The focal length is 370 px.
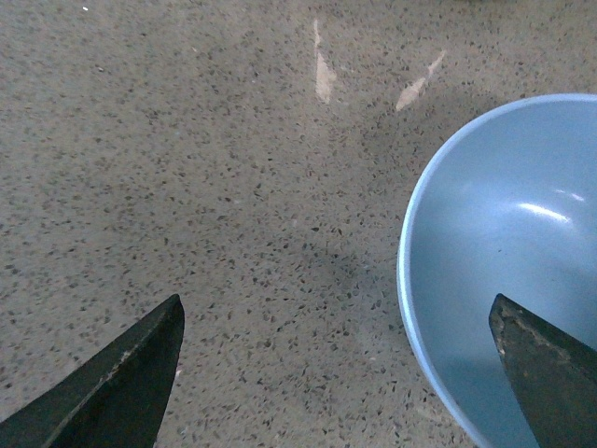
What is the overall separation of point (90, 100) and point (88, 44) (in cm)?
3.8

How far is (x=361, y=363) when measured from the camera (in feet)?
0.52

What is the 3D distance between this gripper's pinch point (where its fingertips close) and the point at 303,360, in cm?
6.8

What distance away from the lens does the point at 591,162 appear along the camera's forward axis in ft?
0.51

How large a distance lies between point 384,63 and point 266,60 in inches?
2.62

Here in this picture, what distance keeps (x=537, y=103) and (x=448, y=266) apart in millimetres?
76

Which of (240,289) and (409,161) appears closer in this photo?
(240,289)

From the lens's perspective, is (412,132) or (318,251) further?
(412,132)

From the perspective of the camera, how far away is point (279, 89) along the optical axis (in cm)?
20.2

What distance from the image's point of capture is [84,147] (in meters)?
0.19

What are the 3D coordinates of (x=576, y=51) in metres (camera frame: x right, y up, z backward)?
(0.161, 0.103, -0.213)

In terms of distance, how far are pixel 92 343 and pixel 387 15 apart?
0.23 metres

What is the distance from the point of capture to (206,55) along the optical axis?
0.21 m

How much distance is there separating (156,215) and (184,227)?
15 mm

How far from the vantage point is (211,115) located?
0.20 meters

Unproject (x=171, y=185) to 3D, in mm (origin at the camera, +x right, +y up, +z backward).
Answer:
(-63, 22, -184)

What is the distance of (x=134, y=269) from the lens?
17.0 cm

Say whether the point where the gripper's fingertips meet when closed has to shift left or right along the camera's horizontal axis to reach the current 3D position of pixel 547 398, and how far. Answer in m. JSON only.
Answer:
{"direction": "right", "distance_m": 0.045}

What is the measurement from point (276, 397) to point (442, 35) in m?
0.21

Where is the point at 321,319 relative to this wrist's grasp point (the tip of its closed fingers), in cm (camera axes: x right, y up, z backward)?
(0.1, -1.8, -6.3)

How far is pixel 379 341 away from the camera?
0.16 metres

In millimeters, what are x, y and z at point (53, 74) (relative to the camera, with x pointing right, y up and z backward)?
(-135, 85, -203)

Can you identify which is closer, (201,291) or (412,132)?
(201,291)

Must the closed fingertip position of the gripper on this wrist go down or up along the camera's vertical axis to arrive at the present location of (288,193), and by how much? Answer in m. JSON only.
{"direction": "up", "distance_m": 0.039}

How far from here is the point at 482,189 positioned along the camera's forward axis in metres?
0.17
